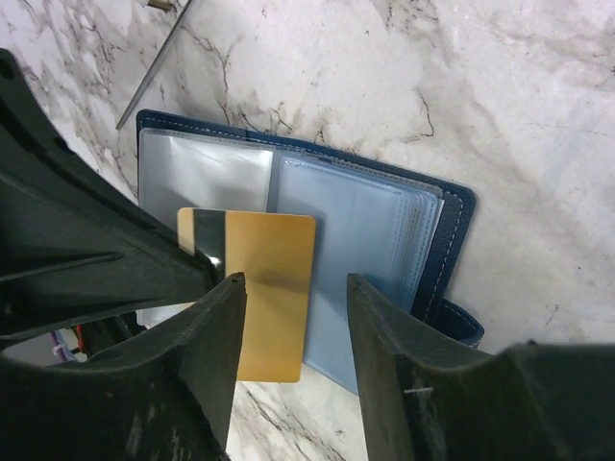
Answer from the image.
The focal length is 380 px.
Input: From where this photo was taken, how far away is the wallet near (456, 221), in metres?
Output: Around 0.128 meters.
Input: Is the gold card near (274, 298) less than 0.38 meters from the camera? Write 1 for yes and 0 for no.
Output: 1
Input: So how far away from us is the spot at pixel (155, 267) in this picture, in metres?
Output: Around 0.146 meters.
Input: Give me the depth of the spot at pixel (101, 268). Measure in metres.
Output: Around 0.143 meters.
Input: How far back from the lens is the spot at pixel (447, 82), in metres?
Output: Around 0.125 meters.
